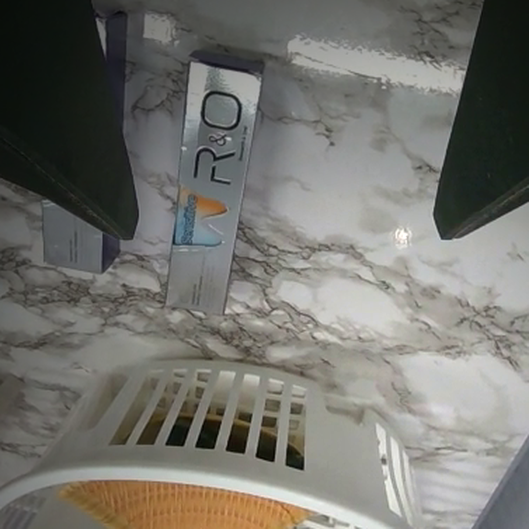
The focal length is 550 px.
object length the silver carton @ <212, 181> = 0.185m
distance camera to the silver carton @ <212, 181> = 0.378m
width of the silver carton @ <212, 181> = 0.046m
